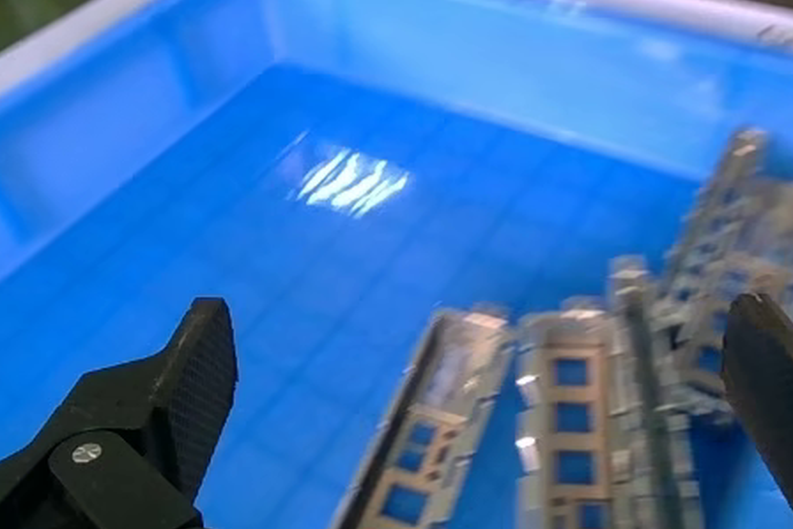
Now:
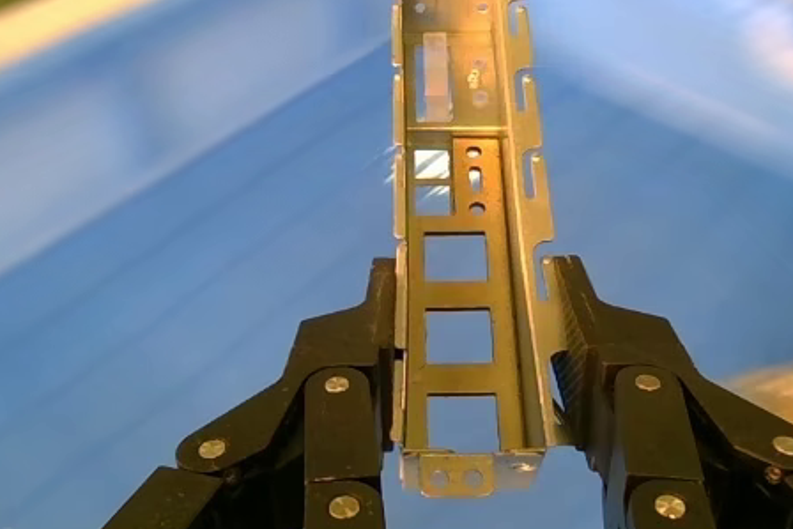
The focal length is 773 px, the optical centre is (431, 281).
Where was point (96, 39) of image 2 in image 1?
out of view
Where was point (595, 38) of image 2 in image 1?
[415, 65]
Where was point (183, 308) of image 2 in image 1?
[76, 358]
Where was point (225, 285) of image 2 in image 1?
[112, 332]
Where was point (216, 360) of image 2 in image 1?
hidden
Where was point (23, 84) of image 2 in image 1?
out of view
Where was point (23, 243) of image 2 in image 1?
out of view
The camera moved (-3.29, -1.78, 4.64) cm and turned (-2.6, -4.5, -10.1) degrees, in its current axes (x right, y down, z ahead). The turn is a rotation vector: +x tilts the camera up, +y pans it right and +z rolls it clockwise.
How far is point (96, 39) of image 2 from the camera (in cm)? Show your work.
Same point in image 1: out of view, so can't triangulate
Estimated depth ~ 29.9 cm
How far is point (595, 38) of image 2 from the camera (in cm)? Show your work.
Same point in image 1: (415, 65)
Lens distortion: small
Without the rotation = (415, 65) rotated by (2.6, 4.5, 10.1) degrees = (518, 32)
Disparity in x = 518 - 595 = -77 px
Pixels from centre = 518 - 431 = 87 px
Depth = (focal length * move right - pixels from centre * move ahead) / disparity = (773 * (-3.29) - 87 * 4.64) / (-77) = (-2543.17 - 403.68) / (-77) = -2946.85 / (-77) = 38.3 cm
